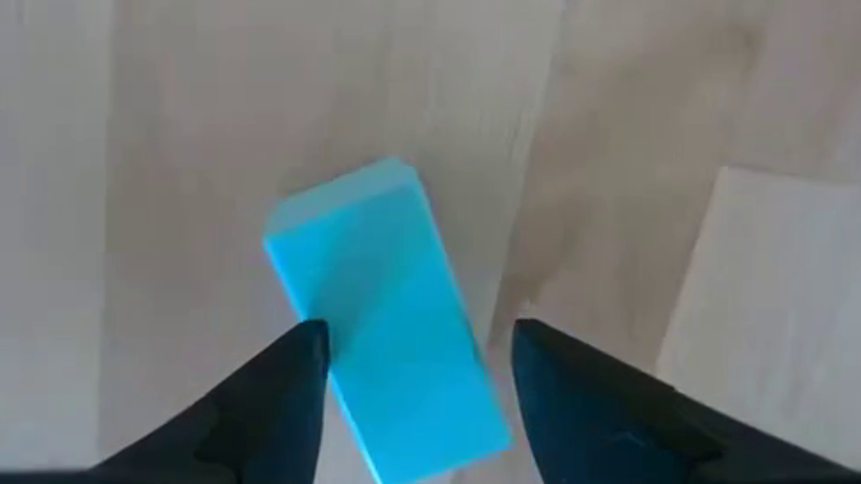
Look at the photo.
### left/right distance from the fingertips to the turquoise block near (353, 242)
12 millimetres left

